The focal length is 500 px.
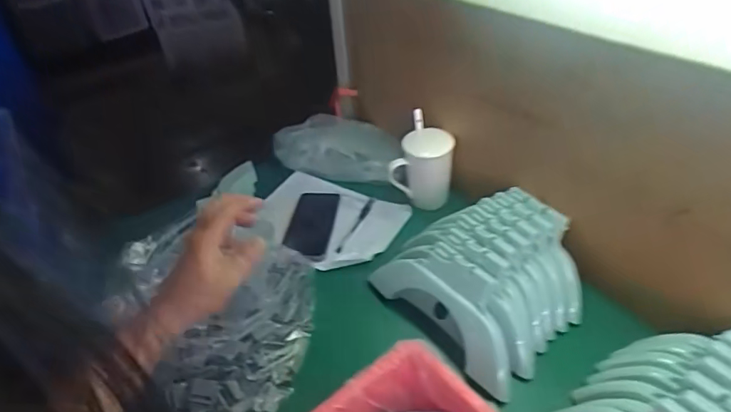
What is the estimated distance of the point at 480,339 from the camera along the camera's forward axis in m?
0.633

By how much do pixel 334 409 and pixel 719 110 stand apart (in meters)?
0.461

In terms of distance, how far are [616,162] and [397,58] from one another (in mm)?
597

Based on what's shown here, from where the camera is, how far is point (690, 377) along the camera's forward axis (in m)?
0.503

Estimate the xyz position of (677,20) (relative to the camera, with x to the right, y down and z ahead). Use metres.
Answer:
(0.694, -0.412, 1.119)

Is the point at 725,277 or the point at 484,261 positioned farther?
the point at 484,261

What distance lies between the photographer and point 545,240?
68.7cm

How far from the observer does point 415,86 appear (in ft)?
3.764

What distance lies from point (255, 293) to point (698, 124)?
1.772 ft

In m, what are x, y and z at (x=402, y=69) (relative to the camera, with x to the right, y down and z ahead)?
(0.083, -0.307, 1.134)

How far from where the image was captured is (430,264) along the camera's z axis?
692 mm

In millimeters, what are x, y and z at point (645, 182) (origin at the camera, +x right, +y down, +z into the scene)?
(326, -27, 587)

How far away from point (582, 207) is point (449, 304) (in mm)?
237

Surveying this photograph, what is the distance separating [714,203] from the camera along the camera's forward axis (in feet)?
1.619

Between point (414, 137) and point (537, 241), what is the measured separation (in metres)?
0.297

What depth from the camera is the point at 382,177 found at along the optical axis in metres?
0.949

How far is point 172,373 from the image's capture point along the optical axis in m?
0.624

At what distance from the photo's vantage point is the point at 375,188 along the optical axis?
951 millimetres

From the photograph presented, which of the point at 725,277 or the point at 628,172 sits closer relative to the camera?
the point at 725,277

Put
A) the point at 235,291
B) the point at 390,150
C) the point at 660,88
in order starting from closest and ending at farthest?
the point at 660,88, the point at 235,291, the point at 390,150

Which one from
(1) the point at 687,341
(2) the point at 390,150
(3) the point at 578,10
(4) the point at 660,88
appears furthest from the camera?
(3) the point at 578,10

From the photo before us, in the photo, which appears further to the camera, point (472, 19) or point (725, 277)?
point (472, 19)

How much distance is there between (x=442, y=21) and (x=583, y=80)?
0.335 meters
